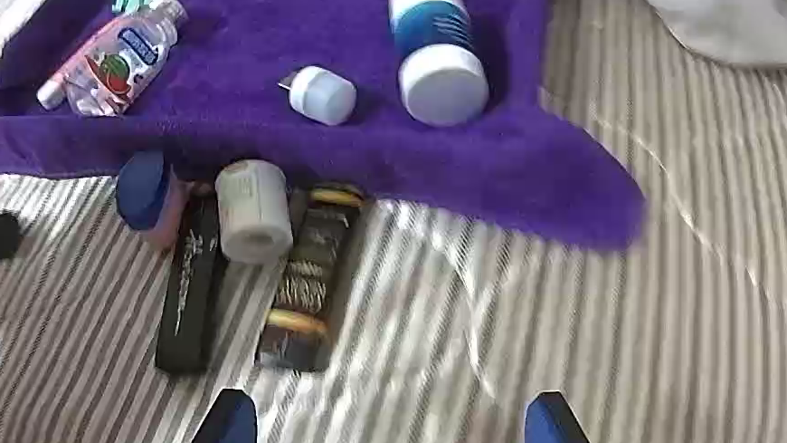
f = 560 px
the white jar seen at (250,211) - width - 2.8 centimeters
true length of the white jar seen at (250,211) - 4.2 centimeters
lens-to-blue-and-white bottle seen at (437,42) distance - 22.4 centimeters
the small USB light seen at (322,93) to the blue cap seen at (143,187) straight line - 8.7 centimeters
farthest of the blue cap seen at (143,187) and the purple towel seen at (290,5) - the purple towel
the white jar seen at (250,211) to the blue-and-white bottle seen at (437,42) straight line - 10.6 centimeters
